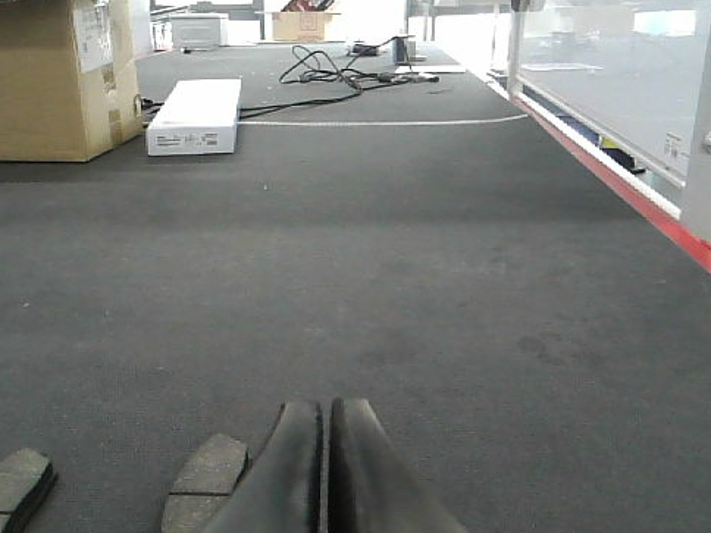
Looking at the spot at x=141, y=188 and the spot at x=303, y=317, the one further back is the spot at x=141, y=188.
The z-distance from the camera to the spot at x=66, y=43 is 1062 mm.
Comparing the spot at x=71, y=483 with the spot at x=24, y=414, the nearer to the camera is the spot at x=71, y=483.
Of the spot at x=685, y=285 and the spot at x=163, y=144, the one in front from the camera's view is the spot at x=685, y=285.
